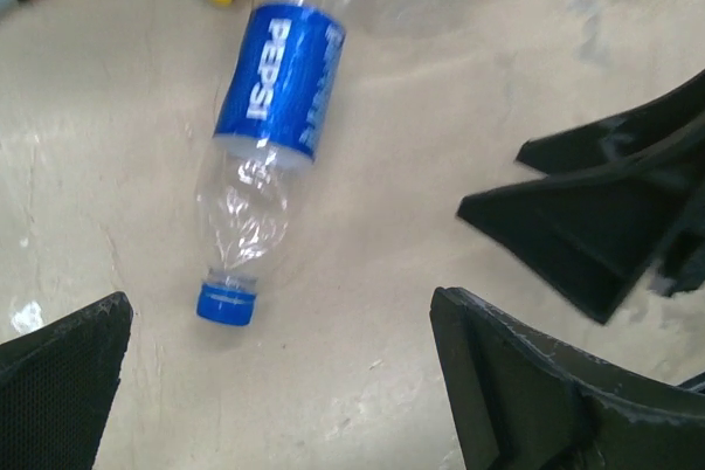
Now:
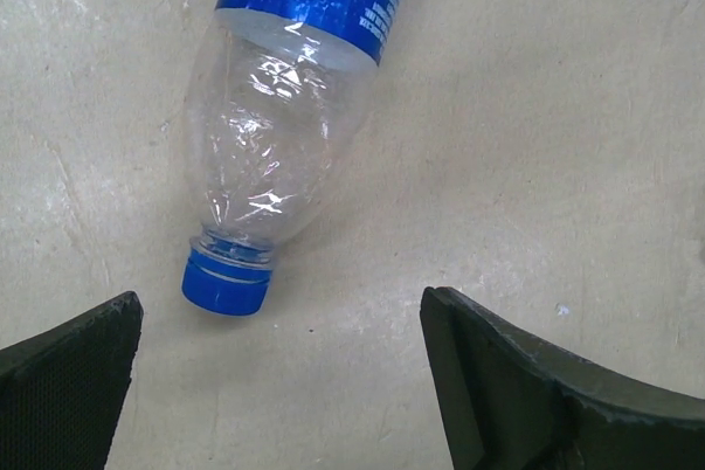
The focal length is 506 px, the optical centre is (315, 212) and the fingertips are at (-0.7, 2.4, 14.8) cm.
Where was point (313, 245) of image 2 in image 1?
[280, 285]
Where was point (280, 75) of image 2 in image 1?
[255, 171]
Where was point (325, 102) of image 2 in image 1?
[283, 186]
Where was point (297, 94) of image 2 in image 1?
[265, 182]
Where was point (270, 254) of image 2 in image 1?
[254, 285]
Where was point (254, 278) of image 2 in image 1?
[244, 299]
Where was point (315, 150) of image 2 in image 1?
[278, 215]
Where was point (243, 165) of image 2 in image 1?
[234, 227]
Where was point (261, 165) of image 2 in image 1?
[245, 227]
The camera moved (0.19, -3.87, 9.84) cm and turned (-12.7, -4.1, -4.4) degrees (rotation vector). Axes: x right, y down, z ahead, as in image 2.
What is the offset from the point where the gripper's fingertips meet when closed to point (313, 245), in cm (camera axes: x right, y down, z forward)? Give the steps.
In image 1: (280, 285)
Lens distortion: small
Corrected for the turn = (280, 285) rotated by (12.7, 4.1, 4.4) degrees = (315, 171)
Shift in y = 171 - 245 = -74 px
Pixels from centre = 171 - 212 = -41 px
Depth = (focal length · move down - pixels from centre · move ahead) / shift = (506 · (-3.87) - (-41) · 9.84) / (-74) = (-1958.22 - (-403.44)) / (-74) = -1554.78 / (-74) = 21.0 cm
Right of the camera = (x - centre x) · depth / focal length = (313 - 315) · 21.0 / 506 = -0.1 cm
Down from the camera = (y - centre y) · depth / focal length = (245 - 212) · 21.0 / 506 = 1.4 cm
Offset = (right, down, depth) - fingertips = (-0.1, 1.4, 21.0) - (-0.7, 2.4, 14.8) = (0.6, -1.0, 6.2) cm
Is that point where the fingertips would close? no
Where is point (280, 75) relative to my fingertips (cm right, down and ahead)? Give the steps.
In image 1: (255, 171)
Lens distortion: small
Corrected for the turn = (255, 171) rotated by (12.7, 4.1, 4.4) degrees = (298, 51)
Shift in y = 51 - 75 = -24 px
Pixels from centre = 51 - 212 = -161 px
Depth = (focal length · move down - pixels from centre · move ahead) / shift = (506 · (-3.87) - (-161) · 9.84) / (-24) = (-1958.22 - (-1584.24)) / (-24) = -373.98 / (-24) = 15.6 cm
Right of the camera = (x - centre x) · depth / focal length = (280 - 315) · 15.6 / 506 = -1.1 cm
Down from the camera = (y - centre y) · depth / focal length = (75 - 212) · 15.6 / 506 = -4.2 cm
Offset = (right, down, depth) - fingertips = (-1.1, -4.2, 15.6) - (-0.7, 2.4, 14.8) = (-0.4, -6.6, 0.8) cm
Is that point where the fingertips would close? no
